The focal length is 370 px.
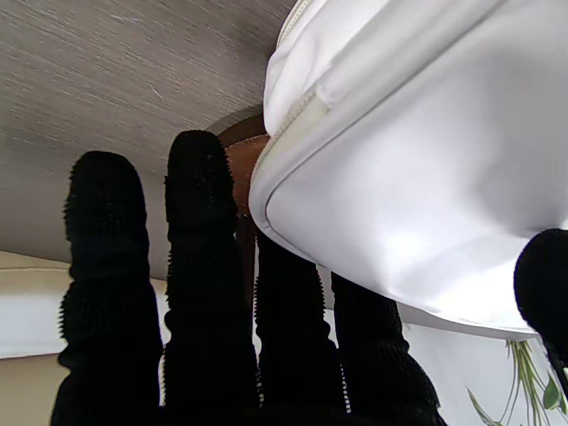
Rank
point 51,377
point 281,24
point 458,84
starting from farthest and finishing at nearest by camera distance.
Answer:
point 51,377 → point 281,24 → point 458,84

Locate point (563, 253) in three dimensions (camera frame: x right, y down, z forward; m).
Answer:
(0.053, 0.008, 0.071)

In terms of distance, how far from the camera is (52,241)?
0.962ft

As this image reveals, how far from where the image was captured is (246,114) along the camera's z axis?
0.188 metres

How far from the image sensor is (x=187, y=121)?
0.190 m

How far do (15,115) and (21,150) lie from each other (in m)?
0.027

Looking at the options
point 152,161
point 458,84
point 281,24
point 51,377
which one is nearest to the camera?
point 458,84

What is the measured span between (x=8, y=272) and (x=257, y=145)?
0.883 feet

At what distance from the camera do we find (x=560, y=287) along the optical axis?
6.8 cm

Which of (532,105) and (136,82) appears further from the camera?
(136,82)

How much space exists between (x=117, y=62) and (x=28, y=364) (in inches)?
11.55

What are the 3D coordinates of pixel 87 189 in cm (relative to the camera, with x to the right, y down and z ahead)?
(-4.0, -0.5, 7.3)

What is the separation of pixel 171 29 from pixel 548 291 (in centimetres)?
15.1

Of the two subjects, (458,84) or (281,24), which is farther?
(281,24)

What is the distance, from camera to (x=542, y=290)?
71 mm

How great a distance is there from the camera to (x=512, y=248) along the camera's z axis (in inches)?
3.55

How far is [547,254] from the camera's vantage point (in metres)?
0.073

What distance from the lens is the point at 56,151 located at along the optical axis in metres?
0.202

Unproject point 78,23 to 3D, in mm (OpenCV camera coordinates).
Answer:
(-82, -76, 141)

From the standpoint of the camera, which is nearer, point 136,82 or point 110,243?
point 110,243

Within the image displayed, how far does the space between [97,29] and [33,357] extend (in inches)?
11.95

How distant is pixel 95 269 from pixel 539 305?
0.280ft

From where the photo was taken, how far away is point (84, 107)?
17.7 centimetres
